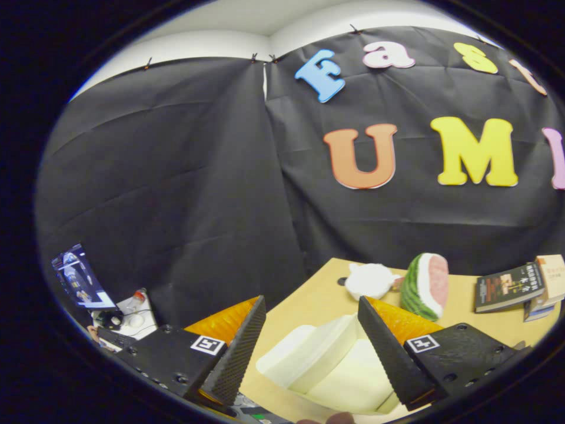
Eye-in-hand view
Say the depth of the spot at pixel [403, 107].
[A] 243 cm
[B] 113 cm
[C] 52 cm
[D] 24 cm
C
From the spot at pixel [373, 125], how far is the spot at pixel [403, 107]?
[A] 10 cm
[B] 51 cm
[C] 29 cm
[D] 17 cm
D
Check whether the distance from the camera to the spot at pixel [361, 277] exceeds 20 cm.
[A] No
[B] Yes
B
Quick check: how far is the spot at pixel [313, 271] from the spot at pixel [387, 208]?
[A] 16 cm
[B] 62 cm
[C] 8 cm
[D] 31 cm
B
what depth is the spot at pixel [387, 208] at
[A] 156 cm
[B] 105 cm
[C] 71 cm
C
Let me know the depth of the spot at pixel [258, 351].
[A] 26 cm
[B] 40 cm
B
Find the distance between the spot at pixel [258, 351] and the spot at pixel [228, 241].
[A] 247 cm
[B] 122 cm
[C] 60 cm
C
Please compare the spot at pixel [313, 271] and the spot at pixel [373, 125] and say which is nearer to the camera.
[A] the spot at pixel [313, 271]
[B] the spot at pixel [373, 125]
B
